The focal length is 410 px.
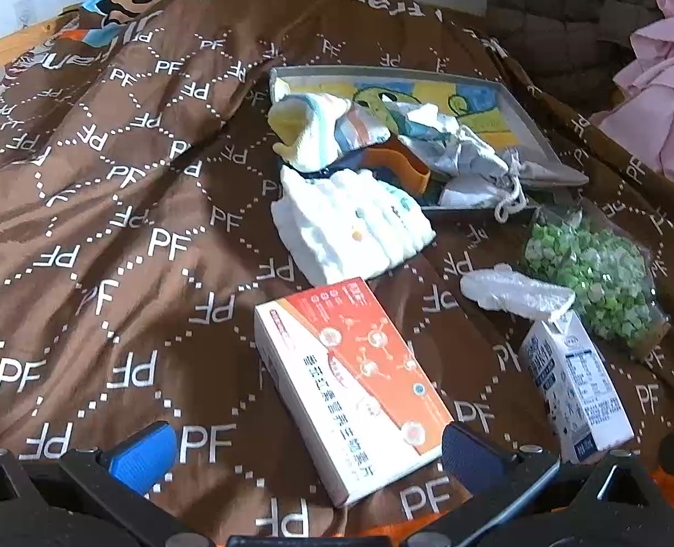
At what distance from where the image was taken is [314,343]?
246 millimetres

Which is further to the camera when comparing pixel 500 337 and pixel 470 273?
pixel 470 273

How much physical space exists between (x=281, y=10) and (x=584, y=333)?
59.2cm

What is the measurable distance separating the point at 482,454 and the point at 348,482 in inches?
4.29

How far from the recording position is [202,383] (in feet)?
0.83

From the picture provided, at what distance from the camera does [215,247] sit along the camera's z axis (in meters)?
0.35

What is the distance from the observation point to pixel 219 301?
1.015ft

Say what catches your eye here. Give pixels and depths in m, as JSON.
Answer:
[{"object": "white folded knit garment", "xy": [351, 230], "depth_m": 0.354}, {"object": "brown quilt", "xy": [56, 255], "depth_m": 0.270}, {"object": "grey tray", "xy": [534, 128], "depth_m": 0.527}, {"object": "orange-and-white medicine box", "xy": [354, 387], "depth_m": 0.231}]

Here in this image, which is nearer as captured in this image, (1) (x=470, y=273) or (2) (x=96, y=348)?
(2) (x=96, y=348)

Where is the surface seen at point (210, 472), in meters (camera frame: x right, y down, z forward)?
(-0.072, 0.112, 0.207)

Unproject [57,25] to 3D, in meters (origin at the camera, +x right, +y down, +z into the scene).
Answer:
(-0.615, -0.604, 0.656)

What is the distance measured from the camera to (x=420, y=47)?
1.861 feet

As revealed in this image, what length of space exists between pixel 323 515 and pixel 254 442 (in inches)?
2.37

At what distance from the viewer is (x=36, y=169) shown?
0.27 m

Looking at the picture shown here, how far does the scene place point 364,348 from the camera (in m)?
0.25

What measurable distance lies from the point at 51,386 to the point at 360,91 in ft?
1.67

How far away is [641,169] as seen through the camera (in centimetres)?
40.5

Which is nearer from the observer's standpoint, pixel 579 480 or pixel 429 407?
pixel 579 480
